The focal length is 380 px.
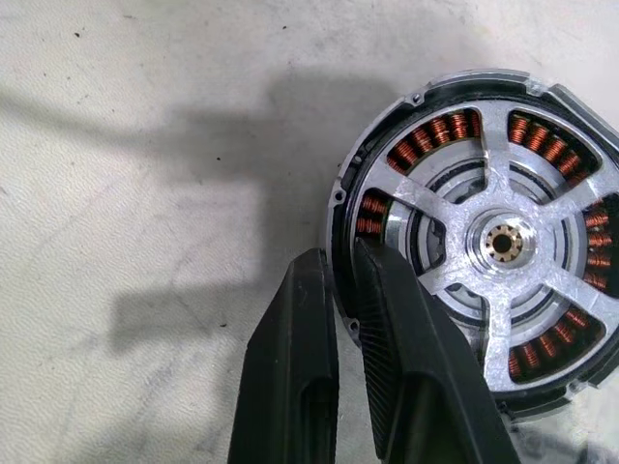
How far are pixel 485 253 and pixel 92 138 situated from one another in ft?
0.368

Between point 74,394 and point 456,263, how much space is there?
0.104 meters

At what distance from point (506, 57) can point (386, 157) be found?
0.112 m

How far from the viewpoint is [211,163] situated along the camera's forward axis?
0.117 meters

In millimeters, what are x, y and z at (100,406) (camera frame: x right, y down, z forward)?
(-54, 46, 99)

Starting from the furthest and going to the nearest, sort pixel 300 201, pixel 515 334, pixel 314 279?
pixel 300 201, pixel 515 334, pixel 314 279

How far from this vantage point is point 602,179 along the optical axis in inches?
3.91

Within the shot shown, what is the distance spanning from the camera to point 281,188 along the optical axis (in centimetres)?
12.3

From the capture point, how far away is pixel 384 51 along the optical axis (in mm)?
147

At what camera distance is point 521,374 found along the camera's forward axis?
10.0 cm

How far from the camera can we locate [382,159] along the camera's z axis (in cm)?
10.1

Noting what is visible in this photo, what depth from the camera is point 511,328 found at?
0.101 m

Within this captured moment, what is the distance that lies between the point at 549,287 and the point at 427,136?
0.051m

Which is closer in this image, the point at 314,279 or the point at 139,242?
the point at 314,279

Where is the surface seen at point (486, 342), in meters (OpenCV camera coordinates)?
(0.047, 0.029, 0.098)

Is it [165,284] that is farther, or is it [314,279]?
[165,284]

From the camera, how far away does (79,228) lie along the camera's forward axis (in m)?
0.104
